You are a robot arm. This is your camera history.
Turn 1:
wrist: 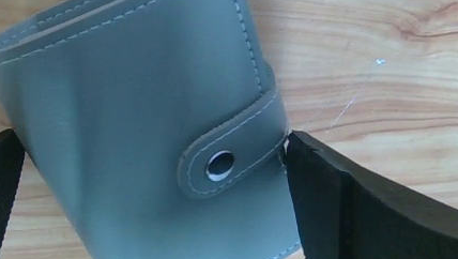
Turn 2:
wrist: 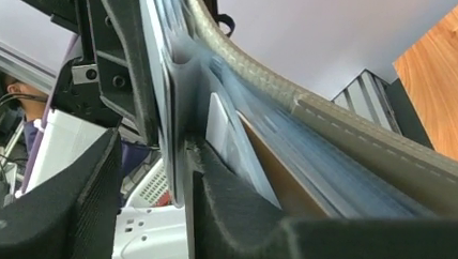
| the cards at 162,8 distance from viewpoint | 127 millimetres |
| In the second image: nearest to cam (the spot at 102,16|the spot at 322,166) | the spot at 322,166 |
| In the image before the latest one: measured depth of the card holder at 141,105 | 124 millimetres |
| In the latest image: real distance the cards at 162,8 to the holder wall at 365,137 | 64 millimetres |
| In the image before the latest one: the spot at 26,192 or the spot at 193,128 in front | the spot at 193,128 |
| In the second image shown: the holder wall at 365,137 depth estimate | 102 millimetres |
